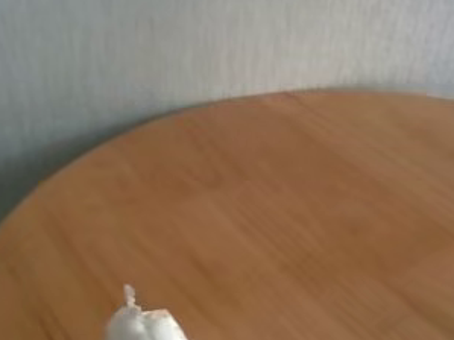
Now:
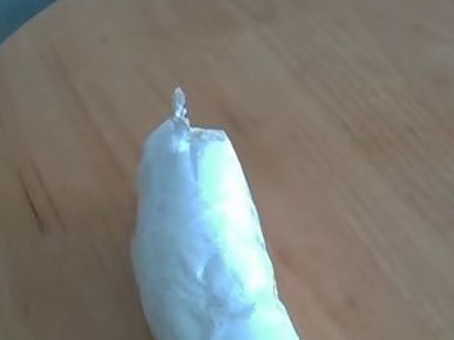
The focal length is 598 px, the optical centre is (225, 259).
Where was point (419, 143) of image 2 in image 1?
[342, 276]
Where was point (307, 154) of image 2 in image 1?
[260, 290]
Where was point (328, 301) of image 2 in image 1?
out of view
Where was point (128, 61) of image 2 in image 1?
[113, 225]
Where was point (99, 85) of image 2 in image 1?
[93, 245]
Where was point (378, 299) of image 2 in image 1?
out of view
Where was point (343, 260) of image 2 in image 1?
out of view
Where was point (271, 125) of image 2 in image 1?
[230, 269]
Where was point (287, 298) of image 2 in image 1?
out of view
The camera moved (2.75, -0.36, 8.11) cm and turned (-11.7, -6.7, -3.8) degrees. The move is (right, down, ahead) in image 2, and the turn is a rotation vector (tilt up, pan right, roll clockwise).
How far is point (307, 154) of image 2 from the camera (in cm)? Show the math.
Match in image 1: (260, 290)
Lens distortion: small
With the camera's turn undone = (260, 290) rotated by (11.7, 6.7, 3.8) degrees = (334, 171)
Shift in x = 334 - 307 = 27 px
Pixels from centre = 334 - 225 = 109 px
Depth = (focal length * move right - pixels from centre * move ahead) / shift = (598 * 2.75 - 109 * 8.11) / 27 = (1644.5 - 883.99) / 27 = 760.51 / 27 = 28.2 cm
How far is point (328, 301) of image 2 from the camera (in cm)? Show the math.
Match in image 1: out of view, so can't triangulate
Depth ≈ 23.1 cm
